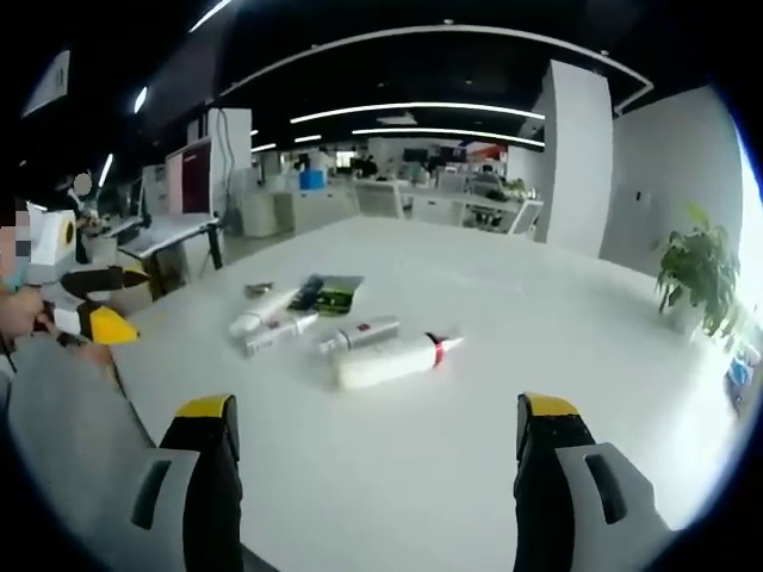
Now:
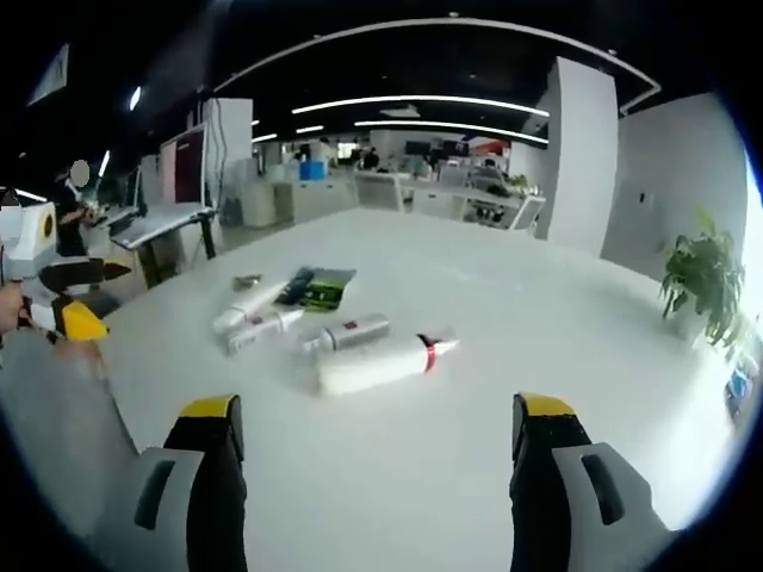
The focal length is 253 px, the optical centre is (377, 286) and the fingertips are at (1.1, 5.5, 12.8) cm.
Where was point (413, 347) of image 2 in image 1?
[422, 344]
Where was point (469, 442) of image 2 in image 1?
[476, 432]
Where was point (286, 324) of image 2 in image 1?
[301, 328]
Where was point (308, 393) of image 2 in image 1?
[325, 390]
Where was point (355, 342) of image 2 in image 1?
[368, 342]
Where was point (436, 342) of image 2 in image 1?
[443, 340]
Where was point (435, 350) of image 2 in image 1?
[442, 347]
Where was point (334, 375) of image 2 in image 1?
[351, 373]
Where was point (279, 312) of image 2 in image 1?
[294, 317]
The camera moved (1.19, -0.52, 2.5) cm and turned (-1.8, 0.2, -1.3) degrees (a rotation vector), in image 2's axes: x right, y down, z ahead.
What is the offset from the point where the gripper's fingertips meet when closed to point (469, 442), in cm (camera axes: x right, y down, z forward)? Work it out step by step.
In image 1: (476, 432)
Lens distortion: too large to triangulate
Estimated depth ≈ 19.6 cm
Right of the camera ≈ 8.8 cm
Down from the camera ≈ 14.9 cm
Offset = (right, down, depth) - fingertips = (8.8, 14.9, 19.6) - (1.1, 5.5, 12.8) = (7.7, 9.4, 6.8) cm
Between the fingers? no
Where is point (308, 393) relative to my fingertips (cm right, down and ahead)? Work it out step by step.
In image 1: (325, 390)
Lens distortion: too large to triangulate
Estimated depth ≈ 24.9 cm
Right of the camera ≈ -7.5 cm
Down from the camera ≈ 11.6 cm
Offset = (right, down, depth) - fingertips = (-7.5, 11.6, 24.9) - (1.1, 5.5, 12.8) = (-8.6, 6.1, 12.1) cm
Between the fingers? no
